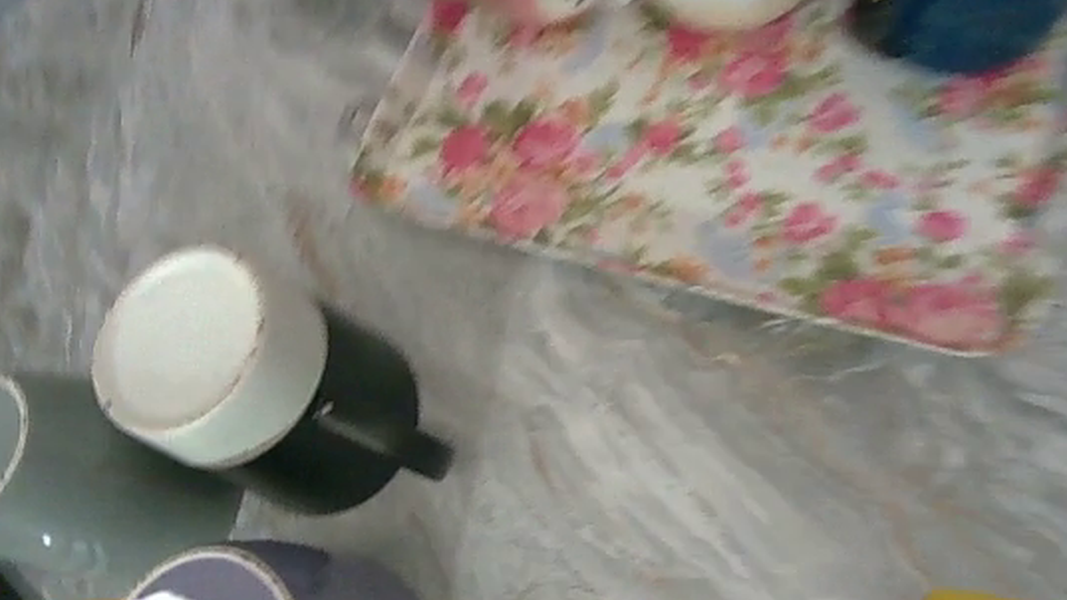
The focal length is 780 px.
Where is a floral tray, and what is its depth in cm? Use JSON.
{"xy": [785, 171], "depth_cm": 32.5}
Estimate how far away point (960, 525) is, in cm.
26.4
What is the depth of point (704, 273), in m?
0.32
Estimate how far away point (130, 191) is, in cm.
43.1
